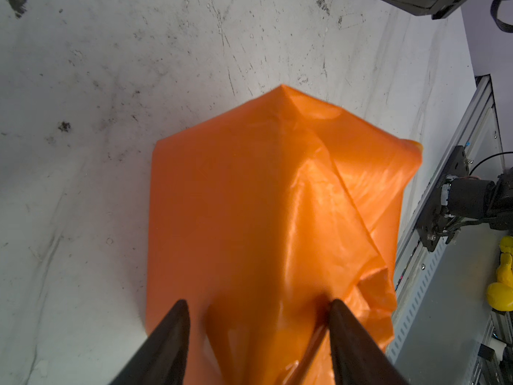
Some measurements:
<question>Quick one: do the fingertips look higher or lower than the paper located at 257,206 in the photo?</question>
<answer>lower</answer>
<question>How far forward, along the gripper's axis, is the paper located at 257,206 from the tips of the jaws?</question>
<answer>about 6 millimetres</answer>
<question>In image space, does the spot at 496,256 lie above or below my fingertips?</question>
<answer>above</answer>
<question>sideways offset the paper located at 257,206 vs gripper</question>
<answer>left: 1 millimetre</answer>
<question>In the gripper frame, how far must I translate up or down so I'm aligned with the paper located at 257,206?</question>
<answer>up: 43 millimetres</answer>
